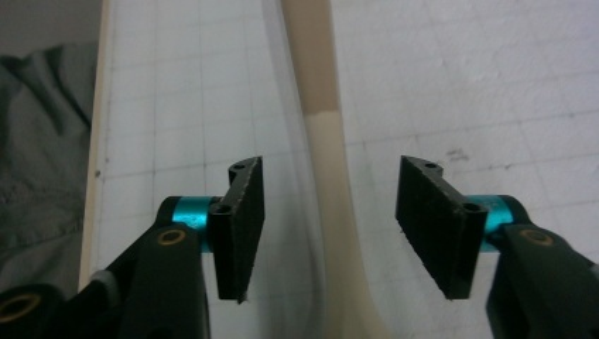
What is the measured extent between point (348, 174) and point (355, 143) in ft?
0.049

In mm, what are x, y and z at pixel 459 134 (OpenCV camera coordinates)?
(72, -15, 137)

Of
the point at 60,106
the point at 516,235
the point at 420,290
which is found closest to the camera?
the point at 516,235

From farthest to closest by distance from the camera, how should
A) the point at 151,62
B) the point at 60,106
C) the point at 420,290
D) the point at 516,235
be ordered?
1. the point at 60,106
2. the point at 151,62
3. the point at 420,290
4. the point at 516,235

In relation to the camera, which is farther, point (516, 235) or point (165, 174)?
point (165, 174)

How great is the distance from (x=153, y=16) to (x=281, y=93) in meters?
0.086

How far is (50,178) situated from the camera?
234 mm

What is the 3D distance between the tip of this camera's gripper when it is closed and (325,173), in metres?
0.021

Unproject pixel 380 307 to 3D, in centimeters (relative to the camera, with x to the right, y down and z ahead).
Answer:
(3.1, 5.4, 11.8)

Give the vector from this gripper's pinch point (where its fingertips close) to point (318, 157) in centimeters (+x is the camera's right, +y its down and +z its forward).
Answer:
(0.0, -1.2, 2.3)

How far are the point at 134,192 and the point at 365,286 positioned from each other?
0.348ft

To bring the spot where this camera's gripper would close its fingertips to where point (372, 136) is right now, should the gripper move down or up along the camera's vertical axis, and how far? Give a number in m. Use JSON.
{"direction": "up", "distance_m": 0.021}

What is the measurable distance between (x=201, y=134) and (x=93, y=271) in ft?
0.231

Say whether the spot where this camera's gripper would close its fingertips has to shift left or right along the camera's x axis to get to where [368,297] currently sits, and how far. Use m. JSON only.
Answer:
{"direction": "right", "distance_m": 0.018}

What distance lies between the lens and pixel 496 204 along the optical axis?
0.079m

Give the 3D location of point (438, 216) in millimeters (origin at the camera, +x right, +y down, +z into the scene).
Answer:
(36, 12, 78)

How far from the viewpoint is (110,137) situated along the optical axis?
14.4 cm

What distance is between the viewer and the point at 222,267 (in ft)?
0.234

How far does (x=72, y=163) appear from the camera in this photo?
237mm

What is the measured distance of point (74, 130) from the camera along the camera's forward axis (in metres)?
0.245

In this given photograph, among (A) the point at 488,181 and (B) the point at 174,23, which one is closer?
(A) the point at 488,181

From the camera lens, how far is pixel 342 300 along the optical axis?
11.8 centimetres

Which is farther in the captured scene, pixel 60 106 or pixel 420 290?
pixel 60 106

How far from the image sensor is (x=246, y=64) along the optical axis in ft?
0.500

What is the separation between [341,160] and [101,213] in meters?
0.108

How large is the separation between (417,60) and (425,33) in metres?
0.017

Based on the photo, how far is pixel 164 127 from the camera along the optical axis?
5.68 inches
